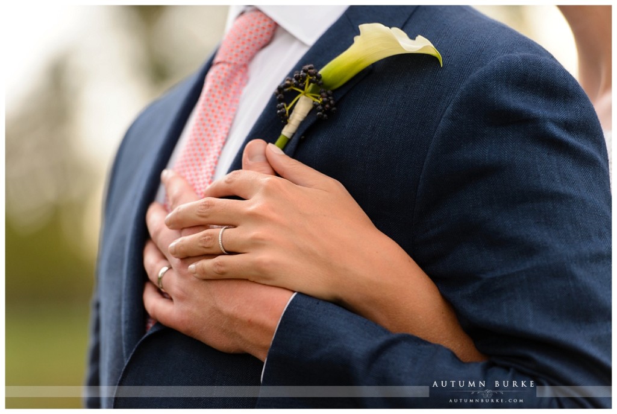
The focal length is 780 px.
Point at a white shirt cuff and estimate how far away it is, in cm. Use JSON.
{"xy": [275, 334], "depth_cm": 69.2}
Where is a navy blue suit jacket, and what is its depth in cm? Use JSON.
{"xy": [435, 199], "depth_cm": 68.7}
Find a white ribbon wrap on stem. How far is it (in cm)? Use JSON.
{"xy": [297, 115], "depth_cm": 76.1}
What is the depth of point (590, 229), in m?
0.65
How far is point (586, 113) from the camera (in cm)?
68.3
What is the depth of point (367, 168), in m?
0.72
